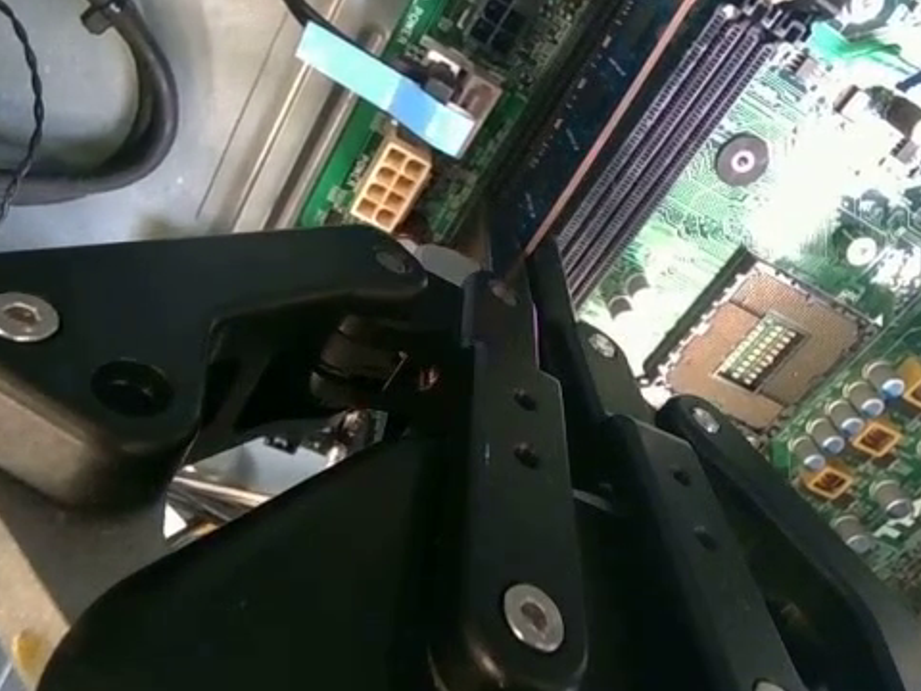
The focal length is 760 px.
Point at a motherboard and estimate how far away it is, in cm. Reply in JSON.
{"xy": [762, 56], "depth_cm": 15.3}
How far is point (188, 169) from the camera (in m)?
0.180
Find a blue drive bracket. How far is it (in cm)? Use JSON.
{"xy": [334, 56], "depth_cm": 14.0}
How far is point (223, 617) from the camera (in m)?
0.059
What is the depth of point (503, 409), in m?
0.089
